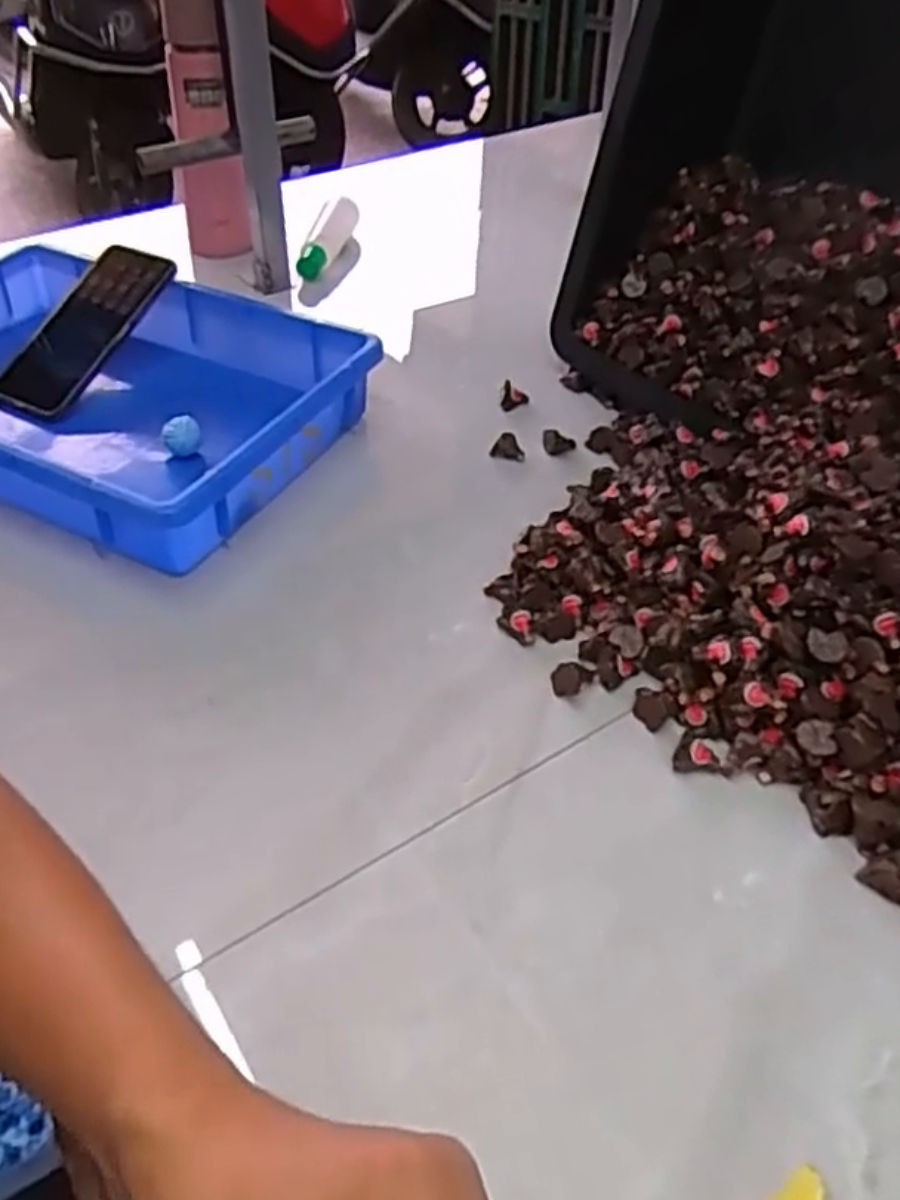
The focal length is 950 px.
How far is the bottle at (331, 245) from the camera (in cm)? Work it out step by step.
Endpoints: (352, 199), (304, 284)
True size ~ 9.7 cm
Size in the image = sqrt((352 - 304)**2 + (284 - 199)**2) = 98 px
Distance from the camera = focal length * true size / size in the image = 950 * 9.7 / 98 = 94.0 cm
